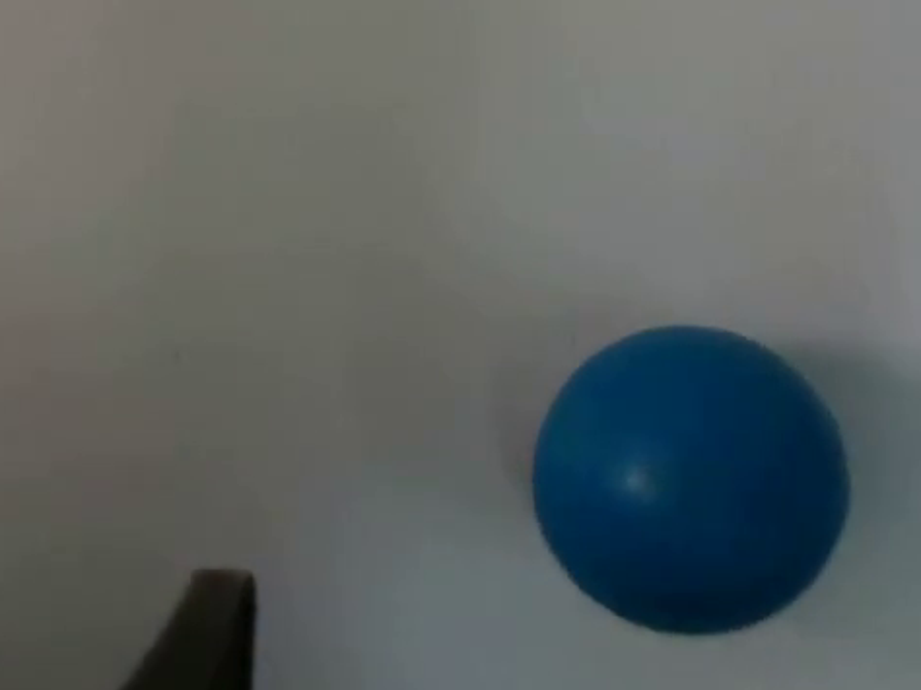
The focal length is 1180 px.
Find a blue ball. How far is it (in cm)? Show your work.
Position in the image: (690, 475)
Opposite edges: (691, 327), (691, 632)
Apparent size = 632 − 327 = 305 px
True size ≈ 4.7 cm
Depth = focal length × true size / apparent size = 1180 × 4.7 / 305 = 18.2 cm
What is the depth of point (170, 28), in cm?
18.9
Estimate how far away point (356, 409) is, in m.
0.20
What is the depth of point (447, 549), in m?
0.20
